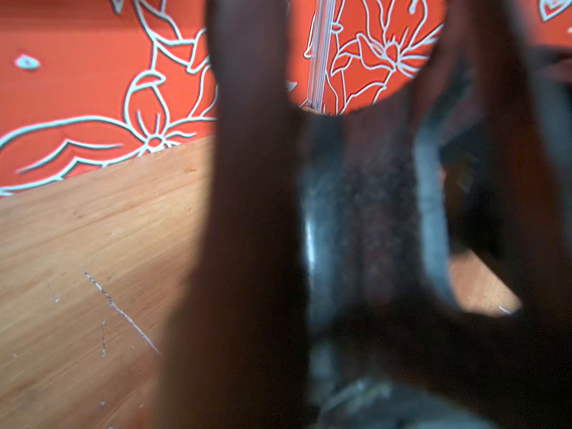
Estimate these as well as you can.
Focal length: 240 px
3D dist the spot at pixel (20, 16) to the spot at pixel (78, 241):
23.5 cm
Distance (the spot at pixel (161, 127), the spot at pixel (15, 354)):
36.1 cm
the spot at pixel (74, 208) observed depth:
32.0 cm
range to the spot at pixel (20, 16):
27.1 cm
